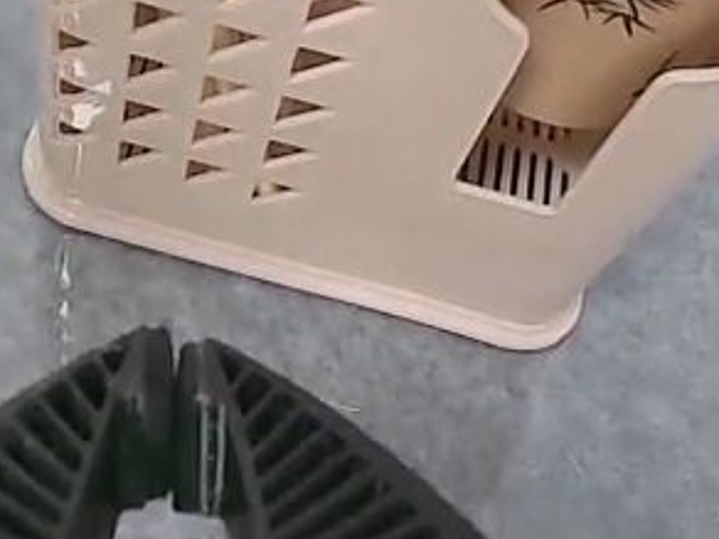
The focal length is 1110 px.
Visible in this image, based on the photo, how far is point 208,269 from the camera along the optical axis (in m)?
0.275

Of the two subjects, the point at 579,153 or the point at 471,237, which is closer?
the point at 579,153

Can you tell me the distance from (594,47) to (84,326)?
5.25 inches

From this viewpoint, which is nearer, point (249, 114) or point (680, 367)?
point (249, 114)

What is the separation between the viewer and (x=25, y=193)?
0.272m

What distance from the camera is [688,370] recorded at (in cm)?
29.5

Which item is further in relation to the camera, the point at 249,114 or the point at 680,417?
the point at 680,417

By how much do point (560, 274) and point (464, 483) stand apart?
5.3cm

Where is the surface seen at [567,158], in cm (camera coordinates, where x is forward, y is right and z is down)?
(22.6, 4.2, -2.2)

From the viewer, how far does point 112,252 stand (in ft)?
0.887

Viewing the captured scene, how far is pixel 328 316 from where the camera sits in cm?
27.7

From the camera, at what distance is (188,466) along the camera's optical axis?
12.0 cm

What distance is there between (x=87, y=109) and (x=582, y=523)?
0.480ft

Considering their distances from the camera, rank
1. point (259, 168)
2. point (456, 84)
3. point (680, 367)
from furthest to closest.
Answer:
point (680, 367)
point (259, 168)
point (456, 84)

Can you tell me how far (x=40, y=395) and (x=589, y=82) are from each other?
0.428 feet

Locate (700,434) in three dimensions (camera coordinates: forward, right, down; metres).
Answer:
(0.287, 0.083, 0.040)

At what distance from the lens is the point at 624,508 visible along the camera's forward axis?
0.271 meters

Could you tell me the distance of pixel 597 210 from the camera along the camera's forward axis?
232 mm

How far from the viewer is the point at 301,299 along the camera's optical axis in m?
0.277

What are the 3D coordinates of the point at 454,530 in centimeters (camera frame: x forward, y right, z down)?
(9.8, 0.8, 2.2)

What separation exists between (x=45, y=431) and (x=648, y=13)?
0.413ft

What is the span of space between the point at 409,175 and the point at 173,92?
0.052 metres

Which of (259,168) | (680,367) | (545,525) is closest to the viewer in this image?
(259,168)
